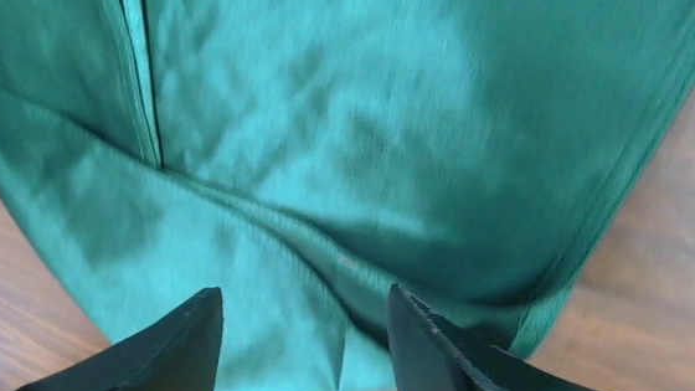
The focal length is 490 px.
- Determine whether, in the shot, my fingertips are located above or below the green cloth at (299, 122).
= below
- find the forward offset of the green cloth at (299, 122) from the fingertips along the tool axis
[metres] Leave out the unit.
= 0.054
